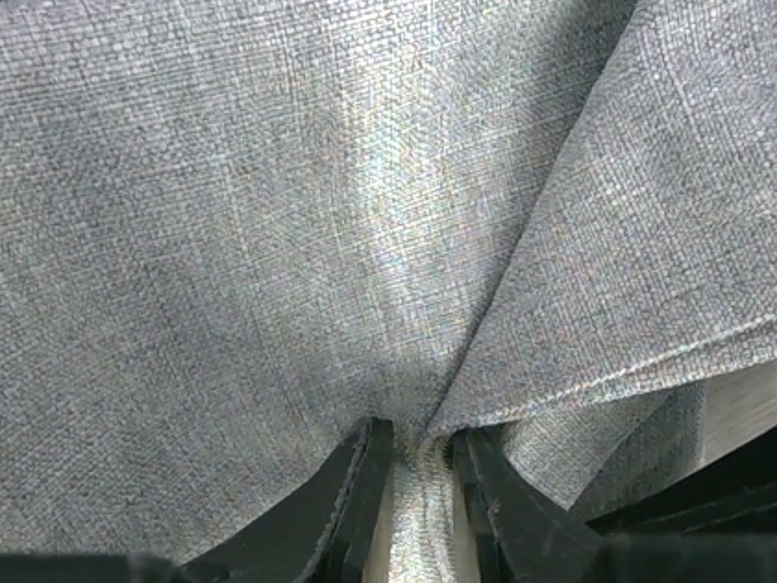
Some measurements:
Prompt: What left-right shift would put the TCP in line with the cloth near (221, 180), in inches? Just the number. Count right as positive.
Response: -1.2

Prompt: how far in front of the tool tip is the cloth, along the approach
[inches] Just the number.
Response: 0.5

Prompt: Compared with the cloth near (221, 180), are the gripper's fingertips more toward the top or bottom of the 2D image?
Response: bottom

